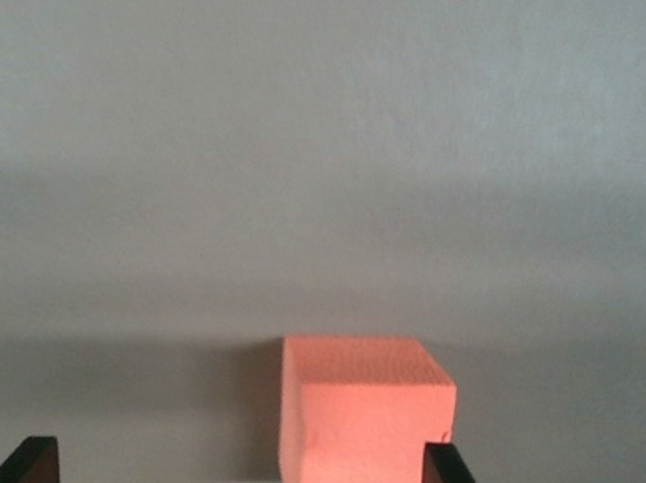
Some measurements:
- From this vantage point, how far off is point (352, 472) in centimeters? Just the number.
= 22.4
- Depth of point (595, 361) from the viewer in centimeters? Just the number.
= 29.4
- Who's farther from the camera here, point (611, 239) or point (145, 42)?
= point (611, 239)
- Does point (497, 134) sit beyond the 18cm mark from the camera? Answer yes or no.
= Yes
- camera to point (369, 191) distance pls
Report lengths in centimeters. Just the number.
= 26.7
